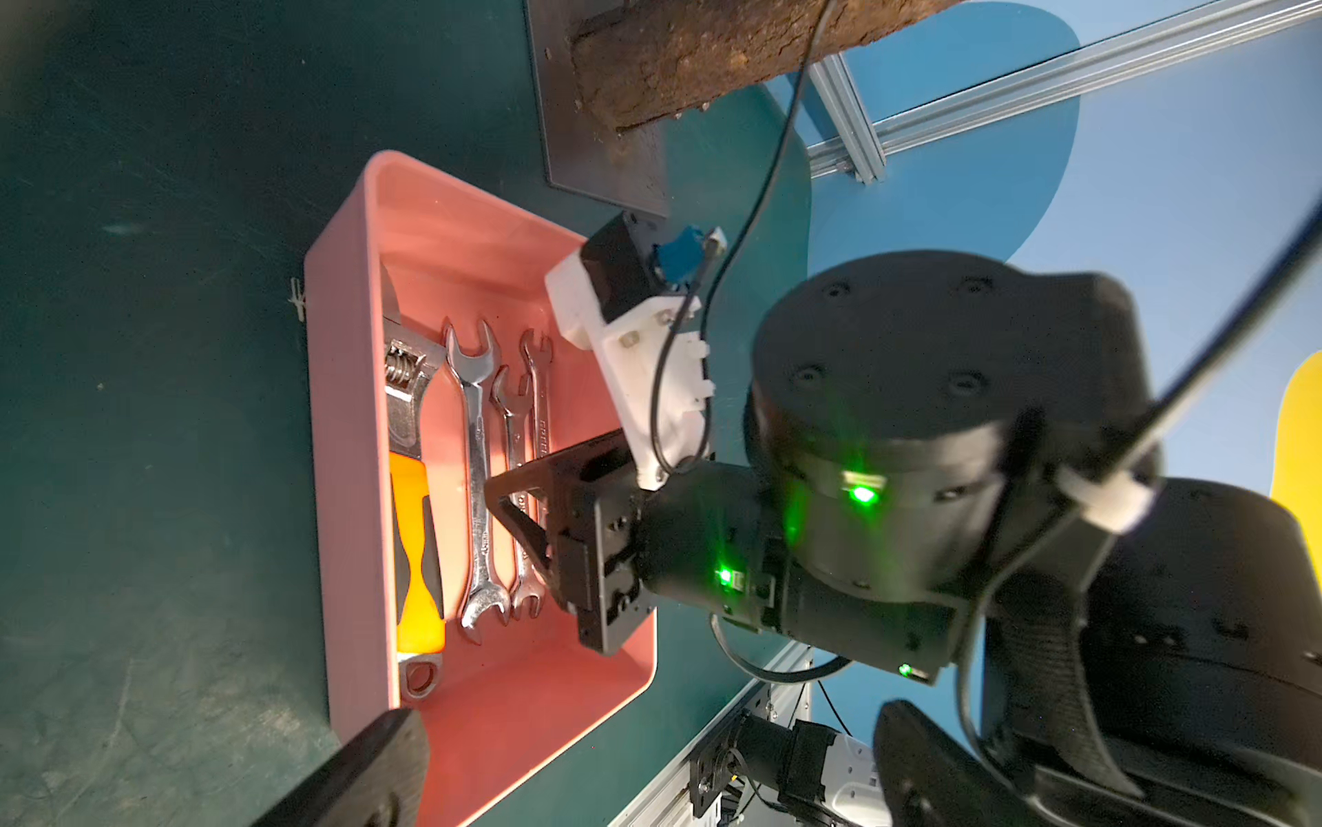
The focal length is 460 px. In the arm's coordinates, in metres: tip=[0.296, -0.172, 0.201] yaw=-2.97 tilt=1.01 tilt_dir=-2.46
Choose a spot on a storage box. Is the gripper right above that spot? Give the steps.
Storage box: at (525, 690)
Spot straight below the gripper: (370, 566)
Gap right in the picture ≈ 0.087 m
Gap up in the picture ≈ -0.092 m
Picture right, in the arm's axes = (cos(yaw), sin(yaw)) = (cos(-2.97), sin(-2.97)) = (-0.985, -0.171)
Picture up, in the arm's axes = (-sin(yaw), cos(yaw)) = (0.171, -0.985)
Move = gap right * picture right + gap up * picture up = 0.087 * (-0.985, -0.171) + (-0.092) * (0.171, -0.985) = (-0.101, 0.076) m
Goal = tip + move = (0.296, -0.172) + (-0.101, 0.076) = (0.195, -0.096) m
Length of the move = sqrt((-0.101)^2 + 0.076^2) = 0.126 m
Lined up (within 0.02 m)? 0.126 >= 0.02, so no
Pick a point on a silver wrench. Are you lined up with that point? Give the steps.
Silver wrench: at (475, 369)
Spot straight below the gripper: (370, 566)
Gap right in the picture ≈ 0.077 m
Gap up in the picture ≈ 0.075 m
Picture right, in the arm's axes = (cos(yaw), sin(yaw)) = (cos(-2.97), sin(-2.97)) = (-0.985, -0.171)
Picture up, in the arm's axes = (-sin(yaw), cos(yaw)) = (0.171, -0.985)
Move = gap right * picture right + gap up * picture up = 0.077 * (-0.985, -0.171) + 0.075 * (0.171, -0.985) = (-0.063, -0.087) m
Goal = tip + move = (0.296, -0.172) + (-0.063, -0.087) = (0.233, -0.259) m
Length of the move = sqrt((-0.063)^2 + (-0.087)^2) = 0.107 m
Lined up (within 0.02 m)? 0.107 >= 0.02, so no
